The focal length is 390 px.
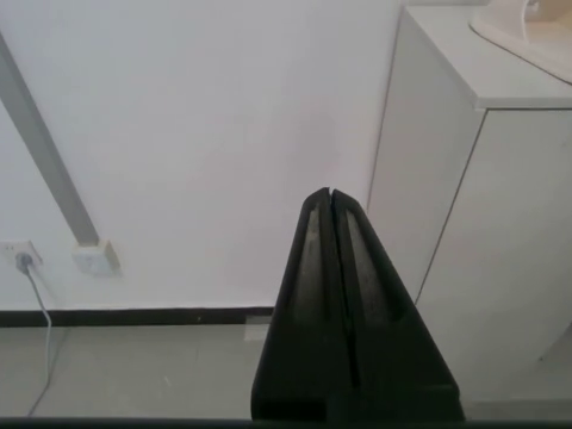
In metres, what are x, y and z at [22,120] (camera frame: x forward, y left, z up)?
(0.567, 0.380, 0.135)

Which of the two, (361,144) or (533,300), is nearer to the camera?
(533,300)

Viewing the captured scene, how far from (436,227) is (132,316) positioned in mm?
729

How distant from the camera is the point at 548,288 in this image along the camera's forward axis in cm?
45.8

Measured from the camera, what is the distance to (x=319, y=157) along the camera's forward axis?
633 mm

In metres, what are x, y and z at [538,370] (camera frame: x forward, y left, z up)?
(0.726, -0.486, -0.300)

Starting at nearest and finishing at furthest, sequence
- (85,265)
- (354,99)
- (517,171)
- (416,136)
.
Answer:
(517,171) < (416,136) < (354,99) < (85,265)

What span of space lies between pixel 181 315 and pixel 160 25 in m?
0.604

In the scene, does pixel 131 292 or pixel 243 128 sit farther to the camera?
pixel 131 292

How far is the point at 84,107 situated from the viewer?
57.3cm

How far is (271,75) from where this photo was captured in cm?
55.1

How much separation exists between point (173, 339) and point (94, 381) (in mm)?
175

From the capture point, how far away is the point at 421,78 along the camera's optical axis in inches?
16.47

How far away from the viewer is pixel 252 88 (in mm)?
561

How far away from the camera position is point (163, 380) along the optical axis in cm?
82.6

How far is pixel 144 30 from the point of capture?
1.670 feet

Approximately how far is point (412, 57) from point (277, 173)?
285mm

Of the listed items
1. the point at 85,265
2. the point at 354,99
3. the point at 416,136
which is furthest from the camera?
the point at 85,265

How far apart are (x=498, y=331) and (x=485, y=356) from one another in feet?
0.248

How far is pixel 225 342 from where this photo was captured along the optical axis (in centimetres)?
88.4

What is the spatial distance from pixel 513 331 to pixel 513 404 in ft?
1.080

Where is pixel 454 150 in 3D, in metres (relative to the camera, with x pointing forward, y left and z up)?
(0.335, -0.147, 0.056)
